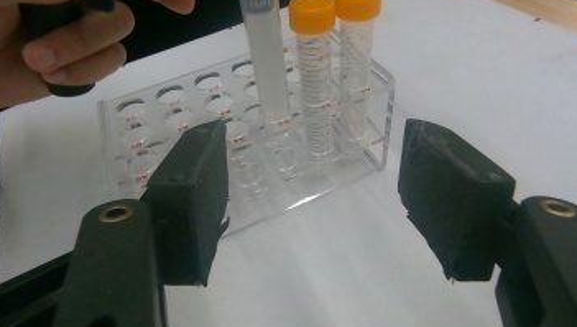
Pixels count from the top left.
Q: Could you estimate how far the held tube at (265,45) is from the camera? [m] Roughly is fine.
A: The held tube at (265,45) sits about 0.16 metres away.
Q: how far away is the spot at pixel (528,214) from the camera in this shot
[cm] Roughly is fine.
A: Roughly 7 centimetres.
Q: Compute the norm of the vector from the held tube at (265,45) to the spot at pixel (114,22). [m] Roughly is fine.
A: approx 0.08 metres
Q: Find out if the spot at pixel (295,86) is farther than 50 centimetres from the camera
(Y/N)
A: N
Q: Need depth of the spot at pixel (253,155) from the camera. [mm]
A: It's 194 millimetres away.
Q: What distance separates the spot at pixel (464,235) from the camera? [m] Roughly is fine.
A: I'd estimate 0.08 metres.
